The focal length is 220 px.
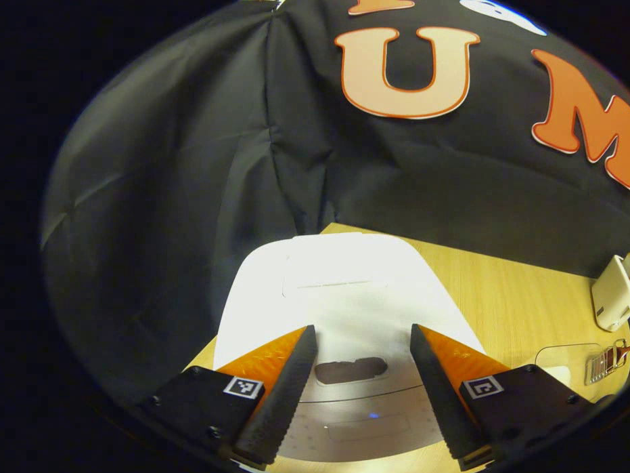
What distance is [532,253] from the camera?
0.21 m

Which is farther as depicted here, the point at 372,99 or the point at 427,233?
the point at 427,233

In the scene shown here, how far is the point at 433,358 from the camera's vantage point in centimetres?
8.9

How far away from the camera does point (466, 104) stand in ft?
0.57

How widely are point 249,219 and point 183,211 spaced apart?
0.18 m

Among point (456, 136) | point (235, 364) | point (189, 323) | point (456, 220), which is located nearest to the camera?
point (235, 364)

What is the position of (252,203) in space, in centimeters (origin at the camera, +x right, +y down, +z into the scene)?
(-16.6, -9.7, 55.1)

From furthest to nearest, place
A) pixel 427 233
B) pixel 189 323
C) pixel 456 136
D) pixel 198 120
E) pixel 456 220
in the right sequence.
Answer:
pixel 189 323 > pixel 198 120 > pixel 427 233 > pixel 456 220 > pixel 456 136

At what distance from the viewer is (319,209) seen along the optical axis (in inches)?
18.94

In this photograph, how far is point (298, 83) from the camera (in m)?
0.34

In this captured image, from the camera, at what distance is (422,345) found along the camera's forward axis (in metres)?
0.11

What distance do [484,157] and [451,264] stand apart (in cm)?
20.3

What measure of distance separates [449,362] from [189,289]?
610 mm

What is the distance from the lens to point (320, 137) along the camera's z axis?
376 mm

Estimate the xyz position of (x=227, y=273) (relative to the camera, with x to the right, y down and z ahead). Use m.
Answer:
(-0.254, 0.115, 0.580)

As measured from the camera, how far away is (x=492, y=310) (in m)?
0.22

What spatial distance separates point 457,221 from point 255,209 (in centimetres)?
47.1

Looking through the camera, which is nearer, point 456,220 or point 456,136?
point 456,136

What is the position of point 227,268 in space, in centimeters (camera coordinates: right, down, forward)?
(-25.2, 9.7, 57.4)

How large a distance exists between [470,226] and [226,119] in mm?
594

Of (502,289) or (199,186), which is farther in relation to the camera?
(199,186)

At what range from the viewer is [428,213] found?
1.003 feet

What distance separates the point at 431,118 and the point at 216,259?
0.59 metres
